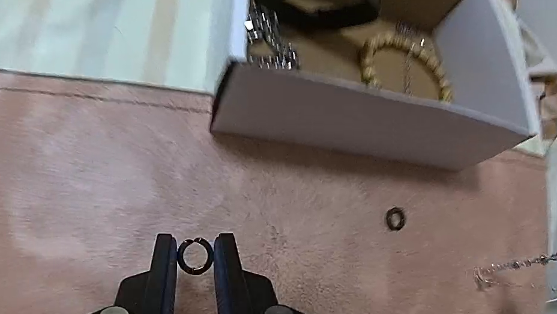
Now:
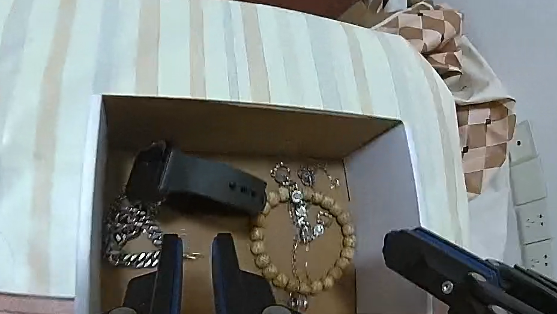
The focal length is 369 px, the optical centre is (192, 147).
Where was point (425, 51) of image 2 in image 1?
hidden
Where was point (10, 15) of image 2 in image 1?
out of view
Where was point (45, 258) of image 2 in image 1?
[165, 52]
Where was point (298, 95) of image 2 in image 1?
out of view
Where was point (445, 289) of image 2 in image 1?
moved
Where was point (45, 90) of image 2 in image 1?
out of view
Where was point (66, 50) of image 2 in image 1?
out of view
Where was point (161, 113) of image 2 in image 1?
out of view
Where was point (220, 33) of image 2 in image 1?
out of view
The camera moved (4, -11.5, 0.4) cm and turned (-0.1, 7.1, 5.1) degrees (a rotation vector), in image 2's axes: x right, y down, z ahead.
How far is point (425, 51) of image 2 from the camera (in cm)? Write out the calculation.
Match in image 1: hidden, so can't triangulate
Depth by eye ≈ 54.9 cm
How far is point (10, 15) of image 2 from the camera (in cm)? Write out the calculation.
Match in image 1: out of view, so can't triangulate
Depth by eye ≈ 24.3 cm
